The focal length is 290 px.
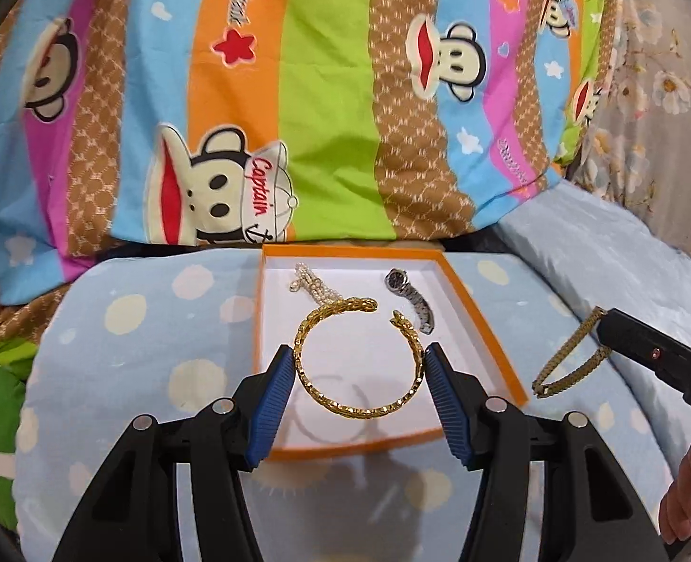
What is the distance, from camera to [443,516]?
14.3cm

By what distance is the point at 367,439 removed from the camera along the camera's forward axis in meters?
0.187

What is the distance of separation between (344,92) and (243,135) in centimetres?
16.2

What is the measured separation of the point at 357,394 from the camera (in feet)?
0.704

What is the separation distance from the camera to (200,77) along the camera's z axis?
0.279 m

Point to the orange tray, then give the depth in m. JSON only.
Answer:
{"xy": [492, 344], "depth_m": 0.240}

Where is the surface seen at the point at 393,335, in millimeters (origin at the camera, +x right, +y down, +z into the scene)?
(45, 50, 266)

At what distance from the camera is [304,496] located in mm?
150

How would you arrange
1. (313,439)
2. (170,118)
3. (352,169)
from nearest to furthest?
(313,439)
(170,118)
(352,169)

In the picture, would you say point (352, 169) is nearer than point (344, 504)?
No

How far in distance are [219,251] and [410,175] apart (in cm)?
30.9

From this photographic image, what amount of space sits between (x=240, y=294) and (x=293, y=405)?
0.125 meters

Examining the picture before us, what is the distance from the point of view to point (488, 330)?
24.7 centimetres

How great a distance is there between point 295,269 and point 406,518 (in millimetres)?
253

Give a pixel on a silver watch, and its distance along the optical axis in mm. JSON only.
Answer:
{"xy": [412, 299], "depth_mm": 302}

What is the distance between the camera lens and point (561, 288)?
34.0 centimetres

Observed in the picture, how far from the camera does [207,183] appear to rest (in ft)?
1.051

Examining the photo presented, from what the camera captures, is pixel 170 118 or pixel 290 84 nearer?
pixel 170 118

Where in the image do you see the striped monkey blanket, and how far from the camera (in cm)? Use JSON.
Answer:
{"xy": [310, 107], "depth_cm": 35.9}

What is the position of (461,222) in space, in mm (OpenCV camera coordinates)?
(180, -91, 423)

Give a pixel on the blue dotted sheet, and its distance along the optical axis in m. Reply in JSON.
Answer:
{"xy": [135, 353], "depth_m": 0.201}

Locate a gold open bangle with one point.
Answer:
[357,358]
